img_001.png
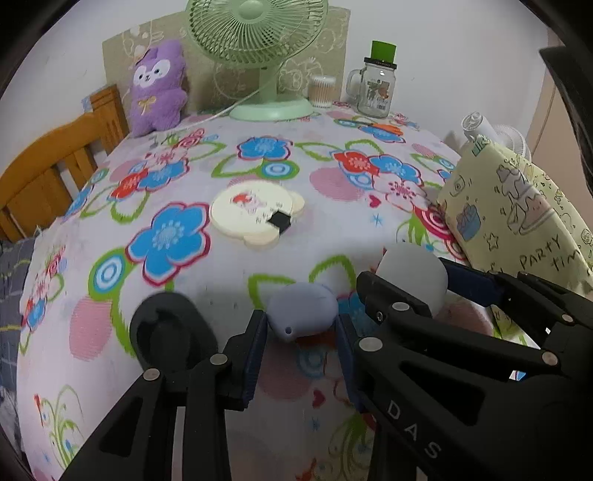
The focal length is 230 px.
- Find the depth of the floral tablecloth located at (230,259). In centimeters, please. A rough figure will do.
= 16
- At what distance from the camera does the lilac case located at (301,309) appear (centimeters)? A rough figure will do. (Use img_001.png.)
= 12
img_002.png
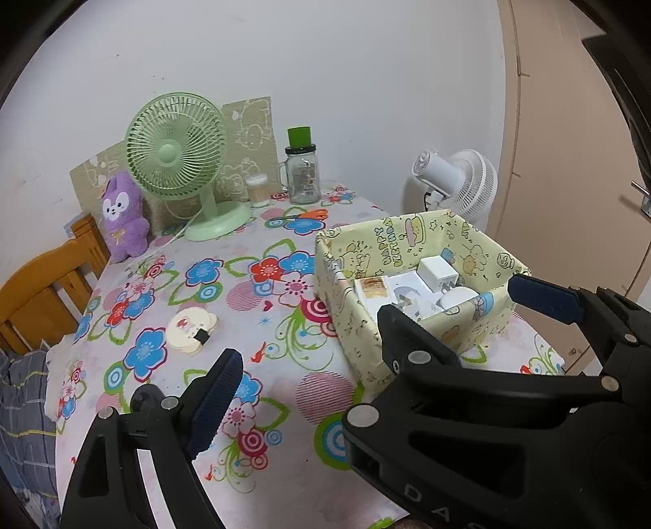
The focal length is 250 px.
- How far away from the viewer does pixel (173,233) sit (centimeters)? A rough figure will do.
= 54
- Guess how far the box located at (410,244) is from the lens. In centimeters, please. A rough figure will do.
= 31
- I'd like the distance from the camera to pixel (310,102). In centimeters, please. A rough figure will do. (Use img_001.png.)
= 43
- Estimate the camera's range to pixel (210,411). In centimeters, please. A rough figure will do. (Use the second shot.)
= 8
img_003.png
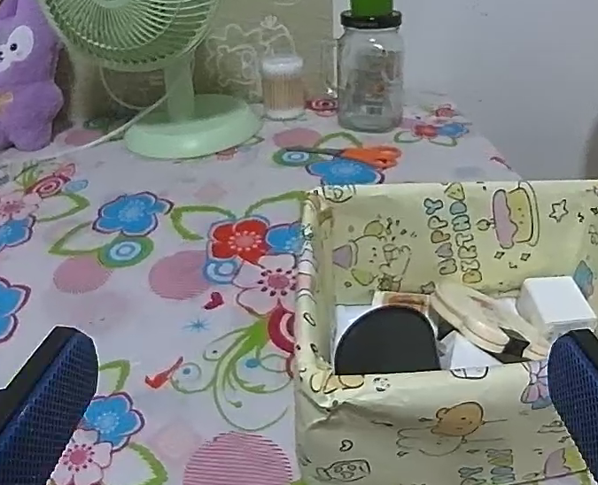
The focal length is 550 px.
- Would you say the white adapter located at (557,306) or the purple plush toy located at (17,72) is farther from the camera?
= purple plush toy
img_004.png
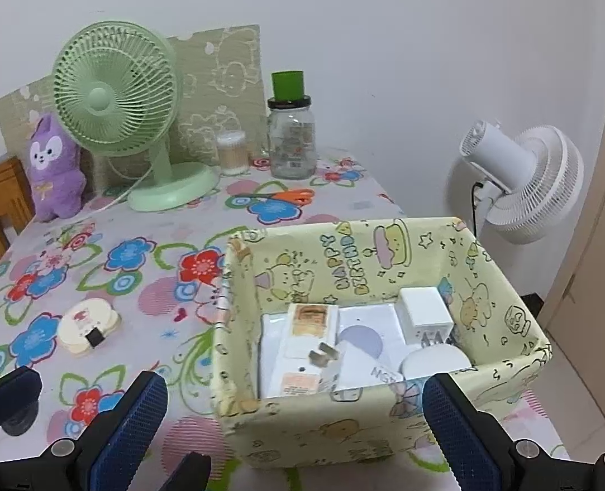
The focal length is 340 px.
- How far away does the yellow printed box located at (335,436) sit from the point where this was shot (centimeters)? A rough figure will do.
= 16
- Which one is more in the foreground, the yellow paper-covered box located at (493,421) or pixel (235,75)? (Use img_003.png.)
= yellow paper-covered box located at (493,421)
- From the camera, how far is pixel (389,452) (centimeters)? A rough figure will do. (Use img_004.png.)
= 19
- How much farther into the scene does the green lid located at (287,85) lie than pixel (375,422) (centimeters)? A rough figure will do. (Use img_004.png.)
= 36
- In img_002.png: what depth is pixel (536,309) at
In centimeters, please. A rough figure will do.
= 11
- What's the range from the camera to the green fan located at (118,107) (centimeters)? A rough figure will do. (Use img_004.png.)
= 40
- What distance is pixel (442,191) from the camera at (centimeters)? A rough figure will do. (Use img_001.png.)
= 19
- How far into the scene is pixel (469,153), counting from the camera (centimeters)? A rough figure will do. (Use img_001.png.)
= 14
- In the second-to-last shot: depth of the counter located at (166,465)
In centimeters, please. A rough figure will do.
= 28
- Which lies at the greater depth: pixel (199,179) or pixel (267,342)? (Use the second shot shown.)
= pixel (199,179)
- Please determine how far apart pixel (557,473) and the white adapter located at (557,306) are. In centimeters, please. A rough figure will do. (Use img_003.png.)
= 11
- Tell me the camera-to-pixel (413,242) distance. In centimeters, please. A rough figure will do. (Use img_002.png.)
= 31
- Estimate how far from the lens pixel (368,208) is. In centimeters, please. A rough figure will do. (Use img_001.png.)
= 21
